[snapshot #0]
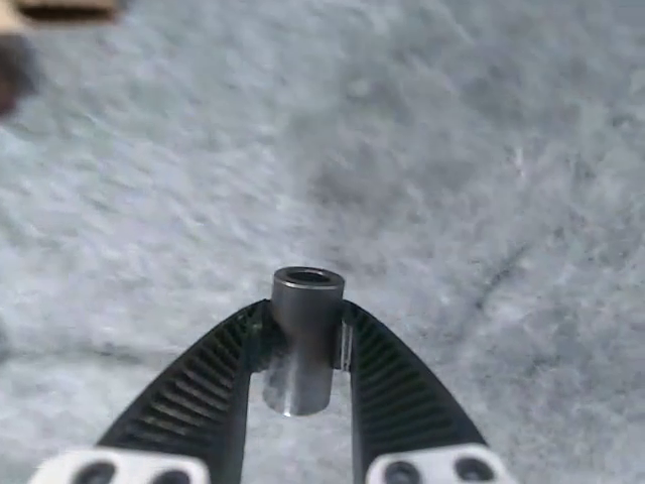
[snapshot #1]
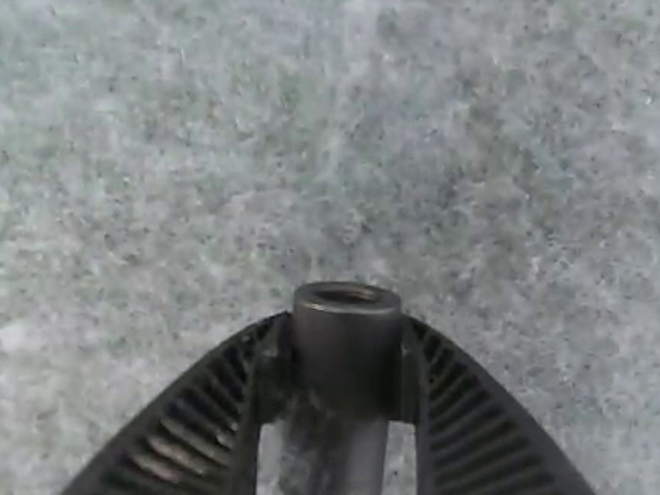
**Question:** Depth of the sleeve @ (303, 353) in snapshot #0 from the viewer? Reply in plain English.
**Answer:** About 11.3 centimeters from the camera.

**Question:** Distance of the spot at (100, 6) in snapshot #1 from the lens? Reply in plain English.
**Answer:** Looks like 13.9 centimeters.

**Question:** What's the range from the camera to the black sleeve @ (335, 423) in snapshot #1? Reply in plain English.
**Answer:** Close to 11.7 centimeters.

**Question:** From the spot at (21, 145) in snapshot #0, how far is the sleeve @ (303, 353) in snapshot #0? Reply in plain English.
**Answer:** The distance is about 10.1 centimeters.

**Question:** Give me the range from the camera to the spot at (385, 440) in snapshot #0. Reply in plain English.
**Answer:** I'd estimate 8.3 centimeters.

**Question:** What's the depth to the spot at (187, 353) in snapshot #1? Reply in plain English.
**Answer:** It's roughly 14.4 centimeters from the lens.

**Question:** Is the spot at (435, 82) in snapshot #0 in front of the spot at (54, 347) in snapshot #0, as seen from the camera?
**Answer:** yes

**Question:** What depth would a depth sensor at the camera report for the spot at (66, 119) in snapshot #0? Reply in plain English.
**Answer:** It's roughly 13.0 centimeters from the lens.

